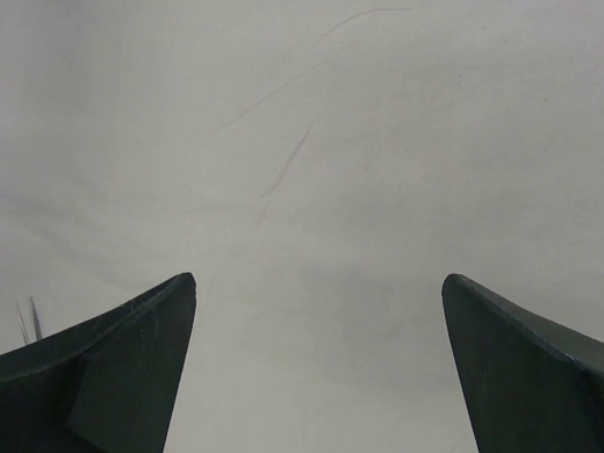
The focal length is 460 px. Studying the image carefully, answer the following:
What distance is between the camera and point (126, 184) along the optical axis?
13.25 inches

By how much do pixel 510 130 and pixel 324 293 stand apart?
138mm

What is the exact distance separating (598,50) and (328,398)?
0.241 m

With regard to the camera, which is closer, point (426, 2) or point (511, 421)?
point (511, 421)

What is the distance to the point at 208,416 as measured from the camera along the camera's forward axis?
0.329 metres

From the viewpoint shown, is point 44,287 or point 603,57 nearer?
point 603,57

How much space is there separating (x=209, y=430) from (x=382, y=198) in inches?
8.30

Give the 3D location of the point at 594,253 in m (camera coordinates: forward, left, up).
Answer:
(0.216, -0.143, -0.013)

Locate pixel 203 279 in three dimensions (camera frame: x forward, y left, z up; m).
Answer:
(0.316, 0.067, -0.036)

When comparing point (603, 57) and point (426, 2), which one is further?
point (426, 2)

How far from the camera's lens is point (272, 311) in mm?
296

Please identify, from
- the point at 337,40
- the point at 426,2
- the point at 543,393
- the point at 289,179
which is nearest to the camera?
the point at 543,393

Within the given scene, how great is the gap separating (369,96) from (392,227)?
7.4 cm

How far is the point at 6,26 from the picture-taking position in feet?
1.219

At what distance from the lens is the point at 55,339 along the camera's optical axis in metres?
0.092

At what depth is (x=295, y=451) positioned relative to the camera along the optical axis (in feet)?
0.988

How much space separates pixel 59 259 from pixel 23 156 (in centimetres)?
8.9

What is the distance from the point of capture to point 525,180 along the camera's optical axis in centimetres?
22.5

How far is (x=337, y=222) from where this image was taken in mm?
271

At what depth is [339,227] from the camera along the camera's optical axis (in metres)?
0.270

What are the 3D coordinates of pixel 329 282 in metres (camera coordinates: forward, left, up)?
(0.277, -0.017, -0.034)

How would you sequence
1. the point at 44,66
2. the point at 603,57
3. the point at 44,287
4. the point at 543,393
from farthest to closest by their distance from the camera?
the point at 44,287 → the point at 44,66 → the point at 603,57 → the point at 543,393

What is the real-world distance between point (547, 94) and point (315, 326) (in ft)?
0.598
